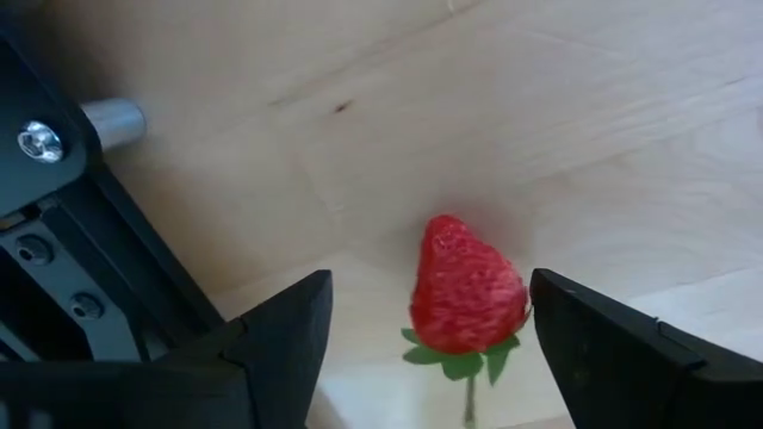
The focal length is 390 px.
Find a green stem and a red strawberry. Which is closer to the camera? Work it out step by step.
Green stem: pixel (472, 409), depth ≈ 14.1 cm
Red strawberry: pixel (470, 293), depth ≈ 9.0 cm
Compare the depths: 9.0 < 14.1
Closer to the camera: red strawberry
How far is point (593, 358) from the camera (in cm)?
7.1
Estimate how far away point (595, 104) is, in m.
0.094
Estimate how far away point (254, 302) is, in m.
0.125
